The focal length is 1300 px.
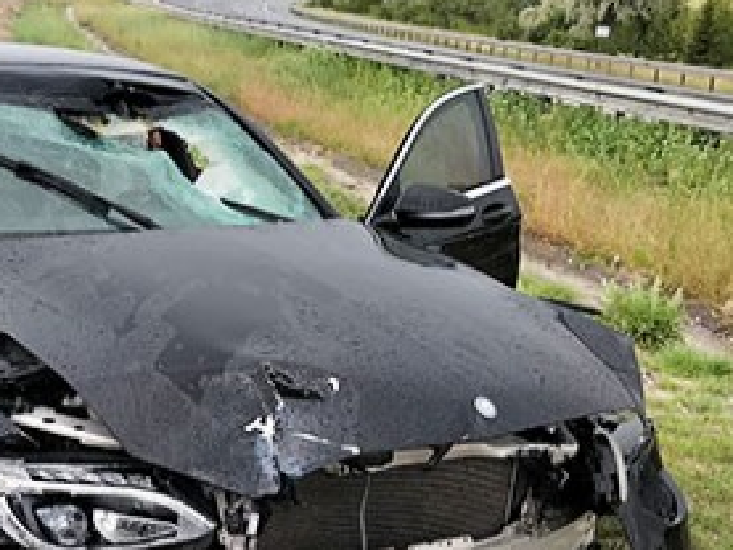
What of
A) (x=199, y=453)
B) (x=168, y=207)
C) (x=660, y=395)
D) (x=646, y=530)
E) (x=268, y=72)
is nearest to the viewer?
(x=199, y=453)

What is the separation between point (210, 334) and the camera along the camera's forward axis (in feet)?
9.64

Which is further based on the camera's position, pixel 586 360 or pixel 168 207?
pixel 168 207

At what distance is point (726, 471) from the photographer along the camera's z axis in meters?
5.30

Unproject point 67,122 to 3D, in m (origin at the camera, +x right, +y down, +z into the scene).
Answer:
(-0.96, -0.49, 4.12)

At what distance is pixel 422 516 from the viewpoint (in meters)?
2.87

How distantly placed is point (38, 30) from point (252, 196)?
23.6 meters

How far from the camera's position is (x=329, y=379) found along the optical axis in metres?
2.82

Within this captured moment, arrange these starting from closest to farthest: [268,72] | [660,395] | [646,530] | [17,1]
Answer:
[646,530] → [660,395] → [268,72] → [17,1]

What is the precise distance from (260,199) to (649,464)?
153cm

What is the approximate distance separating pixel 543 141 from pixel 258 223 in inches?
460

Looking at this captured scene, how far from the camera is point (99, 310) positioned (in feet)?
9.85

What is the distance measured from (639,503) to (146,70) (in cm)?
246

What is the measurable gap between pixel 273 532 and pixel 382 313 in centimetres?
75

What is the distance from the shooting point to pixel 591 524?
129 inches

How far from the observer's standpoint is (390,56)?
2382 centimetres

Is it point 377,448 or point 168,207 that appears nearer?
point 377,448

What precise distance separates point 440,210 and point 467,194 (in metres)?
0.44

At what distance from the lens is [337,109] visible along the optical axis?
692 inches

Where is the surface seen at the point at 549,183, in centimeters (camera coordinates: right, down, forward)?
(158, -80, 1157)

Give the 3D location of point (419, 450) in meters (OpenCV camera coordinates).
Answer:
(0.11, 0.38, 2.80)

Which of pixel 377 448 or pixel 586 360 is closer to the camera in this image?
pixel 377 448

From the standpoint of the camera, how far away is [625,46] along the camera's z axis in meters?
66.9
